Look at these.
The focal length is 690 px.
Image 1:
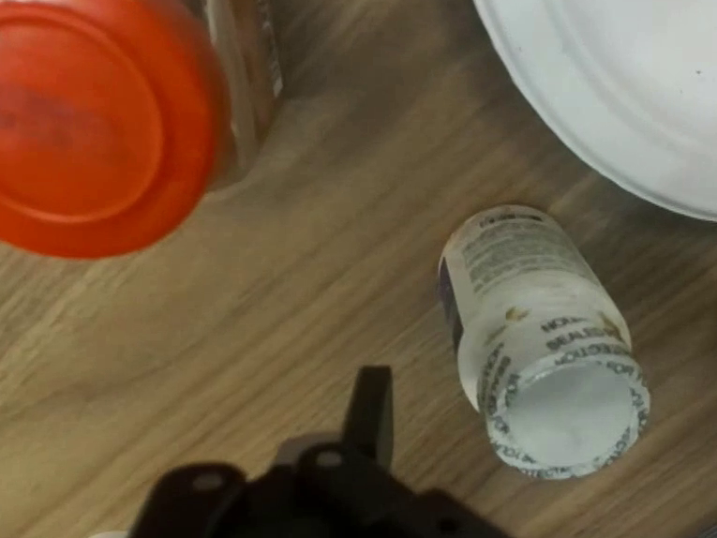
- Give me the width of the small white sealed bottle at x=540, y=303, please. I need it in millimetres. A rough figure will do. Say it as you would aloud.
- Forty-four millimetres
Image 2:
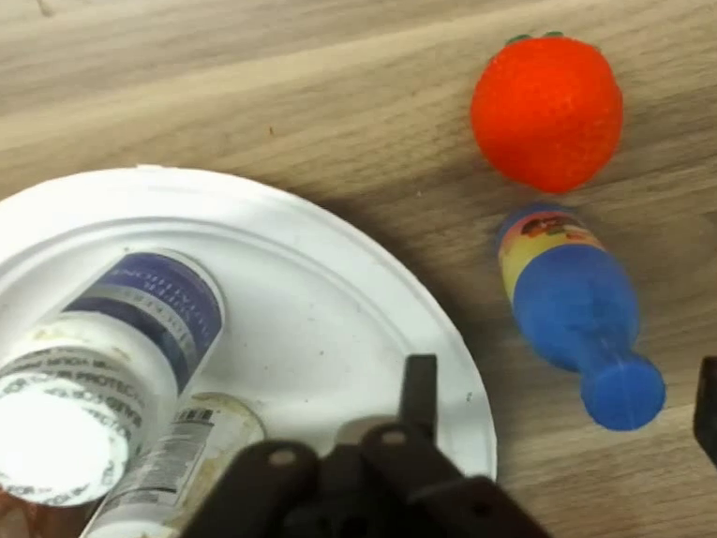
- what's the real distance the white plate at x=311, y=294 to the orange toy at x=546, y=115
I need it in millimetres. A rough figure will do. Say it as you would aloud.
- One hundred six millimetres
